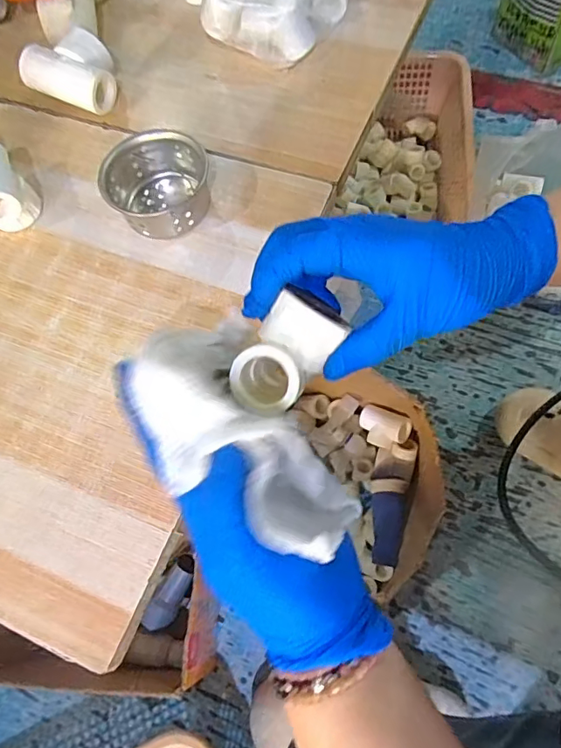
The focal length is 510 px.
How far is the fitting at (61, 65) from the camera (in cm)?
42.1
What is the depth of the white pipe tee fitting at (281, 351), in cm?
25.2
